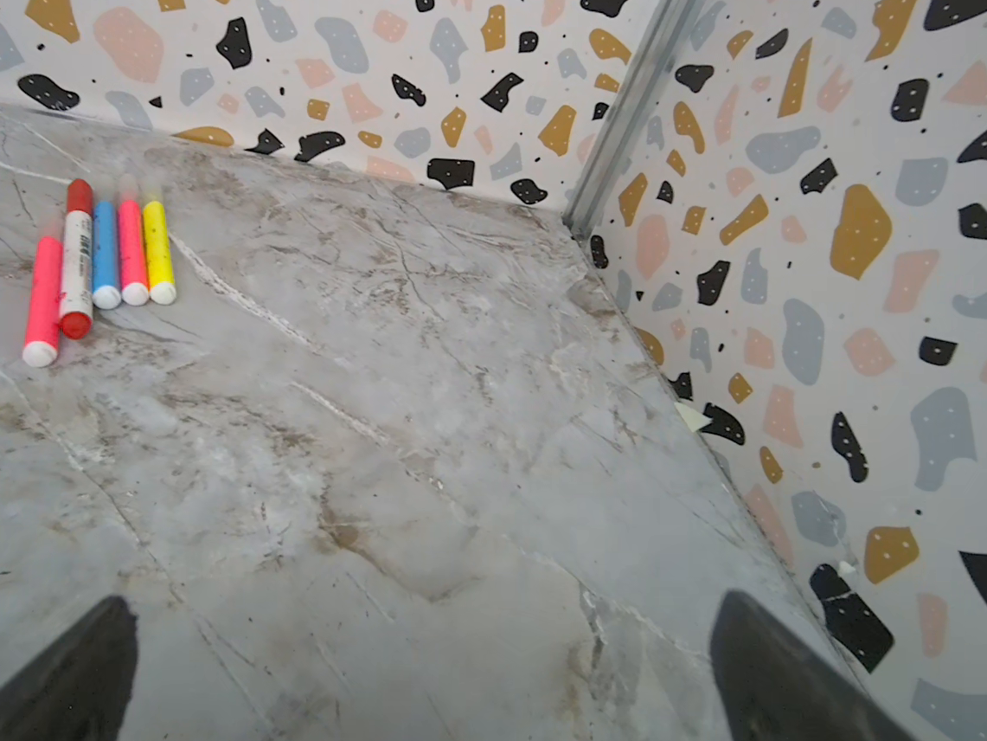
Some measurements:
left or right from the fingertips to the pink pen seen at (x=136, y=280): left
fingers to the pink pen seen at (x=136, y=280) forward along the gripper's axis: 26.7 centimetres
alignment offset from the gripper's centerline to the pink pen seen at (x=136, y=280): left 17.6 centimetres and down 7.0 centimetres
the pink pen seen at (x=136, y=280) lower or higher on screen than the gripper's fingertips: higher
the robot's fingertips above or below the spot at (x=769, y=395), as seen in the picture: below
